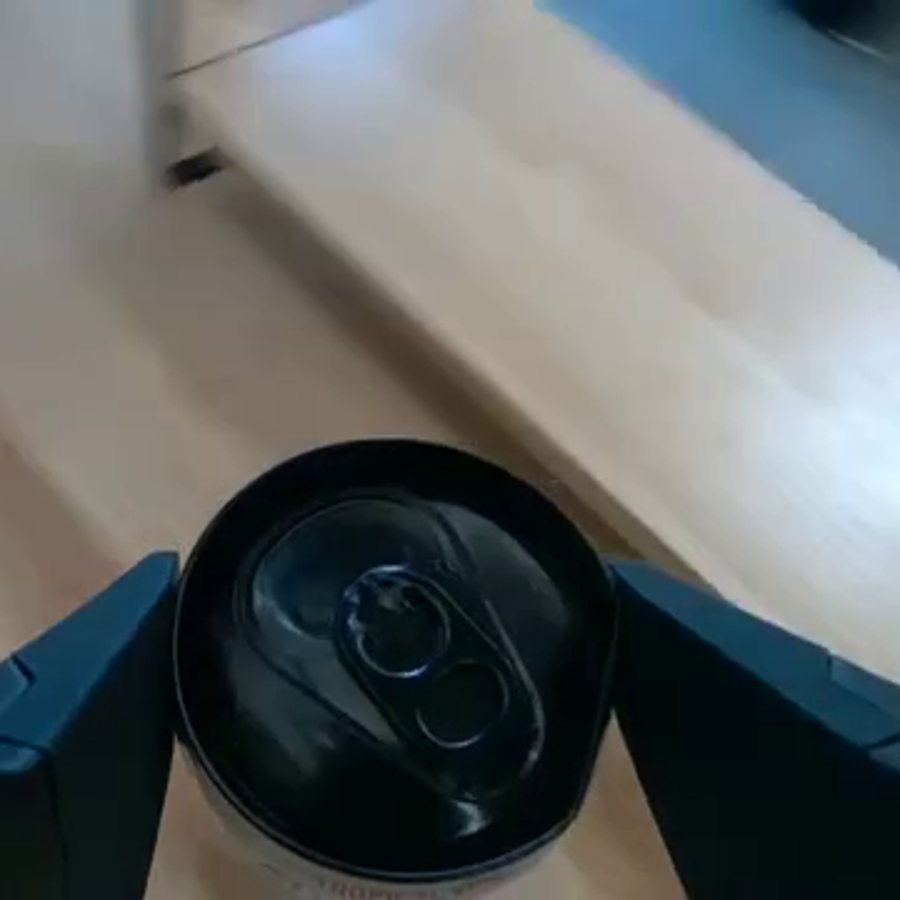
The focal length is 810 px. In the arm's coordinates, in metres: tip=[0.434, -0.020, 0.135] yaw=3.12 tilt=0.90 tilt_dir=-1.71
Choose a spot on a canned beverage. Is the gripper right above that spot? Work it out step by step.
Canned beverage: at (393, 626)
Spot straight below the gripper: (412, 590)
Offset right in the picture ≈ -0.006 m
Offset up in the picture ≈ -0.009 m
Picture right, in the arm's axes = (cos(yaw), sin(yaw)) = (cos(3.12), sin(3.12)) = (-1.000, 0.022)
Picture up, in the arm's axes = (-sin(yaw), cos(yaw)) = (-0.022, -1.000)
Move = offset right × picture right + offset up × picture up = -0.006 × (-1.000, 0.022) + (-0.009) × (-0.022, -1.000) = (0.006, 0.009) m
New position = tip + move = (0.434, -0.020) + (0.006, 0.009) = (0.440, -0.011) m
Distance to move = √(0.006² + 0.009²) = 0.011 m
Lined up (within 0.02 m)? 0.011 < 0.02, so yes
